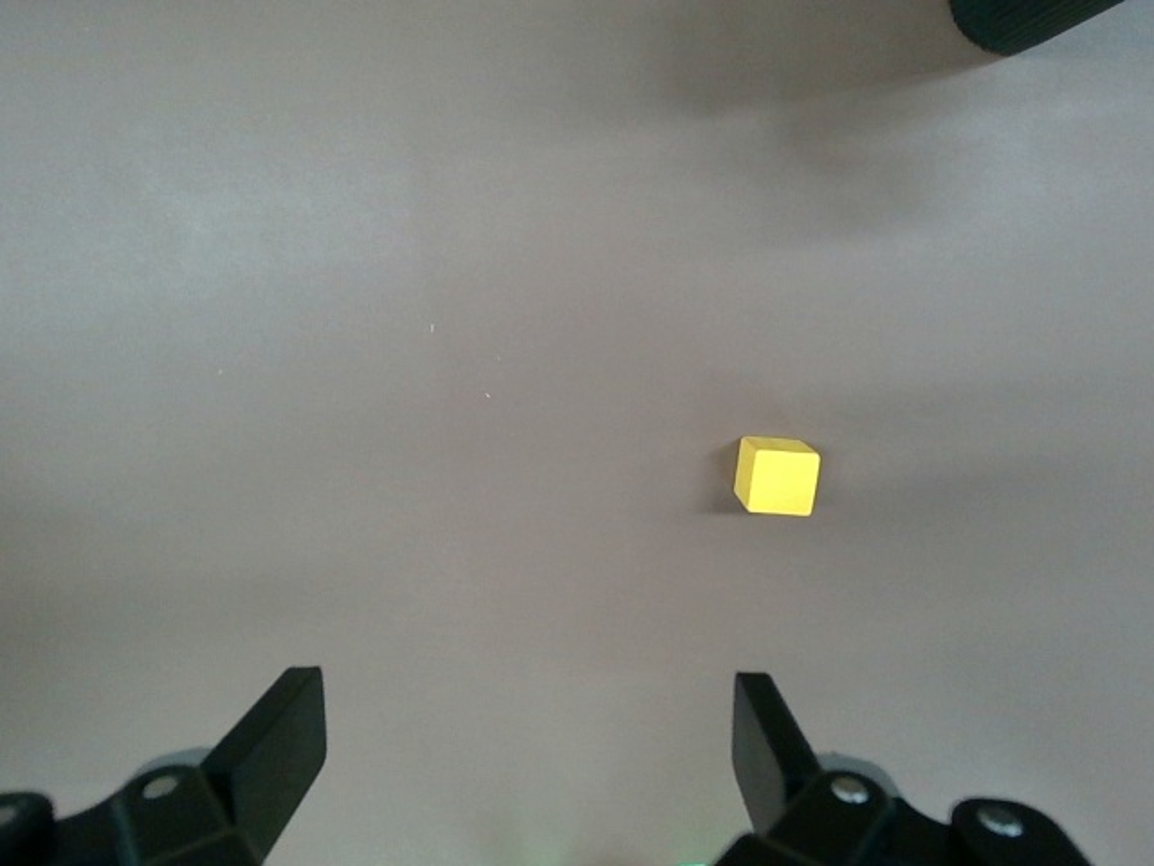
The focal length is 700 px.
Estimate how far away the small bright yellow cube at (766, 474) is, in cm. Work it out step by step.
Real size: about 5.7 cm
Edge pixels: (738, 471), (815, 481)
Apparent size = sqrt((815 - 738)^2 + (481 - 471)^2) = 78 px
Depth = focal length * real size / apparent size = 700 * 5.7 / 78 = 51.2 cm
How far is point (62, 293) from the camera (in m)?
0.533
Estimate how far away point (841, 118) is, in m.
0.506
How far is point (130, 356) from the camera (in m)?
0.543
